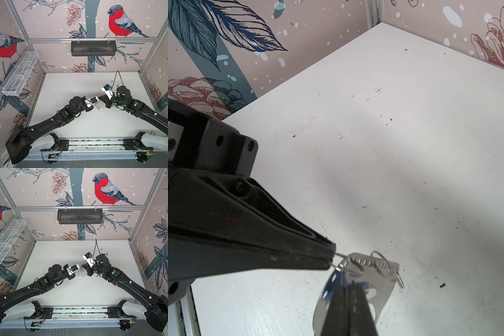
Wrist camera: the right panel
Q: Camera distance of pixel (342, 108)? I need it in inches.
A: That's 20.8 in.
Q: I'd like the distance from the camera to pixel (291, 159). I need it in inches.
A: Close to 18.9 in.
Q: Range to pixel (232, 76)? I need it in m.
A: Around 0.641 m.
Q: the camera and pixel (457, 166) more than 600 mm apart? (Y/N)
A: N
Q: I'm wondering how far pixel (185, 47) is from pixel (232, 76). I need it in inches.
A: Best guess: 4.5 in.
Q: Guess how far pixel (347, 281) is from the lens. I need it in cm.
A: The depth is 10.1 cm.
